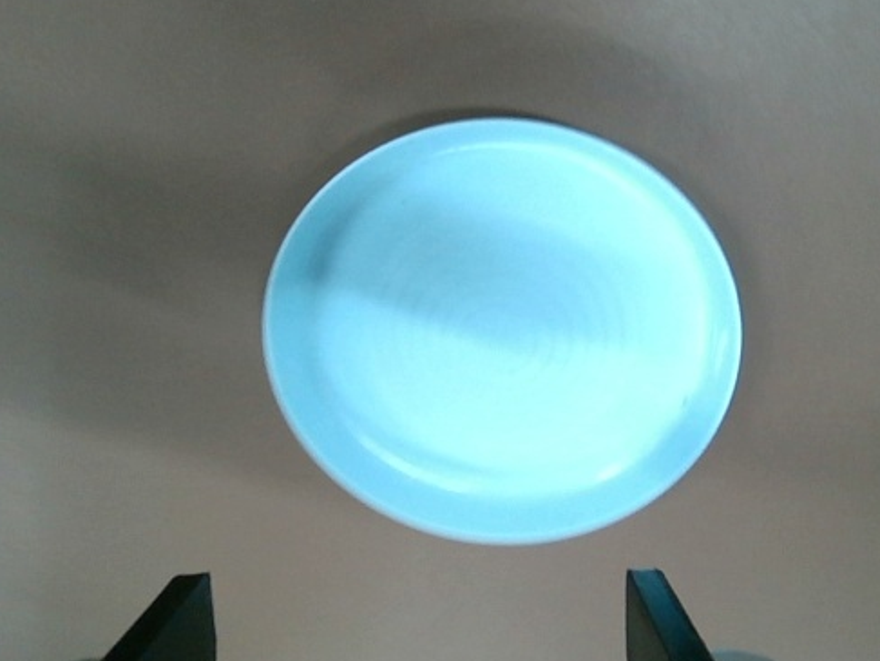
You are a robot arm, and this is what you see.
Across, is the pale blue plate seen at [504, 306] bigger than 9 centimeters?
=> Yes
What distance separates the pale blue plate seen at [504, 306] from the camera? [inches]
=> The depth is 11.1 inches.
